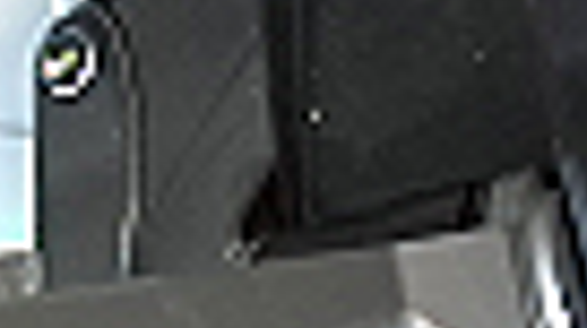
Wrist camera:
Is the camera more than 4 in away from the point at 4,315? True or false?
true
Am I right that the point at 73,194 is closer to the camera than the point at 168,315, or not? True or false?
false
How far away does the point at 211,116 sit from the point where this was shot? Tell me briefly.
Roughly 21.5 in.
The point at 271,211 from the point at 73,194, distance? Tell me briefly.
I get 7.3 in.
